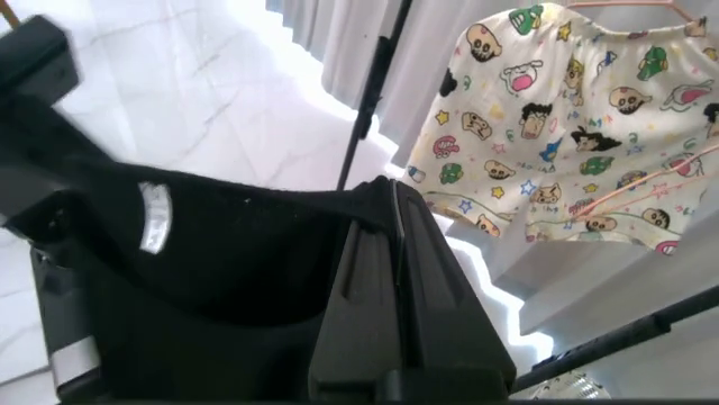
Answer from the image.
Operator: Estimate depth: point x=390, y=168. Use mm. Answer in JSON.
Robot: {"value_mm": 1585}
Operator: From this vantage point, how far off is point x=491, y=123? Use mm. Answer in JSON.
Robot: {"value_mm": 567}
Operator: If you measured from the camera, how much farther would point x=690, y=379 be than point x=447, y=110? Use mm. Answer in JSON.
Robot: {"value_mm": 352}
